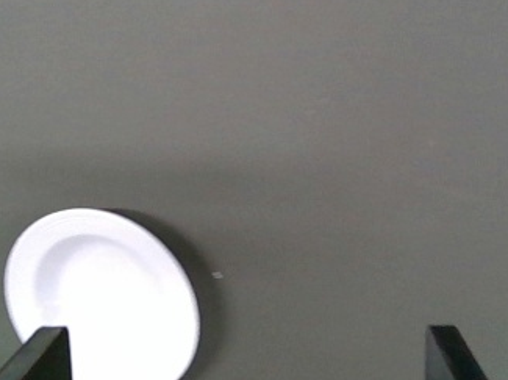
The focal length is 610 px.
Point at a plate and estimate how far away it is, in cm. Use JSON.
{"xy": [103, 304], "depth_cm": 65.7}
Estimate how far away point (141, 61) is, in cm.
58.4
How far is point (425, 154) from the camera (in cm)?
53.9
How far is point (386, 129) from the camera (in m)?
0.54
